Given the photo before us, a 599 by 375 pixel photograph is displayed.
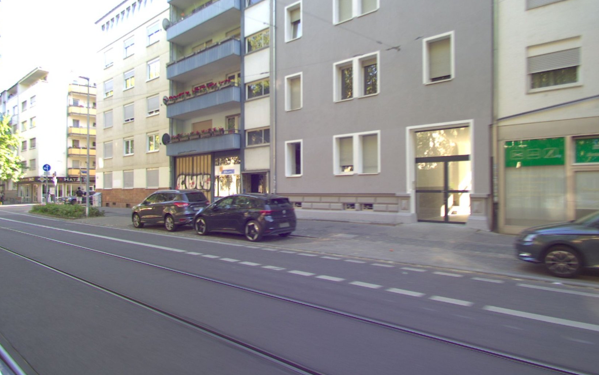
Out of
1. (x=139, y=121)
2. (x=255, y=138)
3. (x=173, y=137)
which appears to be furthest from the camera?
(x=139, y=121)

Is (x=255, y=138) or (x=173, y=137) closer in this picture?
(x=255, y=138)

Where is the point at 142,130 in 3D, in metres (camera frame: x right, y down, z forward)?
(-12.68, -4.46, 28.79)

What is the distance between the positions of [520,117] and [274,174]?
11085 mm

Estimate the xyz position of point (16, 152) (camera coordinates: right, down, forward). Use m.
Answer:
(-41.99, -5.02, 52.23)

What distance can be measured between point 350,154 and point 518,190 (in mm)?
6791

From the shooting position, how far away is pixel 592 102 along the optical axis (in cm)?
1146

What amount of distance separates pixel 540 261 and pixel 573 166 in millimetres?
6378

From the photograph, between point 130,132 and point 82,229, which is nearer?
point 82,229

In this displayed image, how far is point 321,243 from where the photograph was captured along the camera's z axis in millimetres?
11658

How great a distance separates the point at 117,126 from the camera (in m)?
31.6

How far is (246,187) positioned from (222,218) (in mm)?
8675

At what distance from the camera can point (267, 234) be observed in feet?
38.4

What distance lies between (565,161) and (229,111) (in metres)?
17.6

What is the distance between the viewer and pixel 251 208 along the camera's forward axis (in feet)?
39.4

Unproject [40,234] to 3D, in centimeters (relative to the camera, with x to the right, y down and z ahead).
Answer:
(-1006, 178, 1377)

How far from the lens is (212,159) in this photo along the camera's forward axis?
23.0m

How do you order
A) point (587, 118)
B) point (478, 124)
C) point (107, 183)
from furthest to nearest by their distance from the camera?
1. point (107, 183)
2. point (478, 124)
3. point (587, 118)

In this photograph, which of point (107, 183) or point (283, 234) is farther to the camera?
point (107, 183)

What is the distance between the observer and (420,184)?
15719 millimetres

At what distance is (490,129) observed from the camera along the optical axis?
13104mm

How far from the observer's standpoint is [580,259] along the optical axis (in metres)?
6.76

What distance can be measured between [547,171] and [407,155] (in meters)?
4.62
